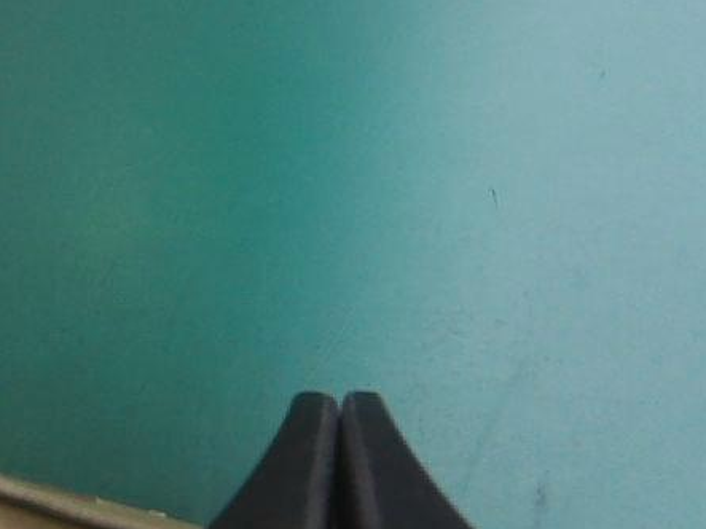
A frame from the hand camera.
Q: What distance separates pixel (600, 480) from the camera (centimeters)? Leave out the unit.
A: 33.8
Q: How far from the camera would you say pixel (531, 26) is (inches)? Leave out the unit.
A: 17.3
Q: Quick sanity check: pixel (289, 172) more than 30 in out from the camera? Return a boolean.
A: false
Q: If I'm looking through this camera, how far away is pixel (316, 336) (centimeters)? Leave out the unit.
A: 38.8
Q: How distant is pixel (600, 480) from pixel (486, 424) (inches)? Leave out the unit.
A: 2.0
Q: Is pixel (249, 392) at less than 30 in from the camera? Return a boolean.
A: true
